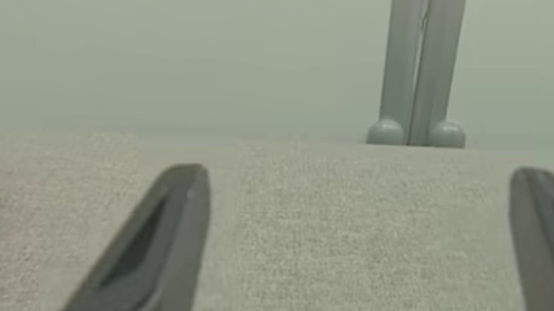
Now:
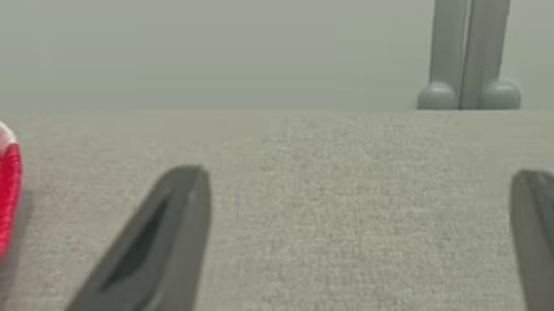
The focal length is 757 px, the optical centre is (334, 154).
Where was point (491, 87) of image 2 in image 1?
[438, 127]
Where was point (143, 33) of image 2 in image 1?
[105, 59]
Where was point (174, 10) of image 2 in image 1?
[136, 38]
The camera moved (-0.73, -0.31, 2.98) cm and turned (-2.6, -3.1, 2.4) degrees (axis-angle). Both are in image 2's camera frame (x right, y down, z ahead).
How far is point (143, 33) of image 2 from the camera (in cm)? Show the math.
In image 1: (105, 59)
Lens distortion: small
Corrected for the turn = (105, 59) rotated by (2.6, 3.1, -2.4) degrees = (143, 34)
Shift in y = 34 − 33 = 1 px, too small to triangulate
Depth ≈ 72.6 cm
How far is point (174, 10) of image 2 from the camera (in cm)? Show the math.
In image 1: (136, 38)
Lens distortion: small
Corrected for the turn = (136, 38) rotated by (2.6, 3.1, -2.4) degrees = (172, 12)
Shift in x = 172 − 174 = -2 px, too small to triangulate
Depth ≈ 71.7 cm
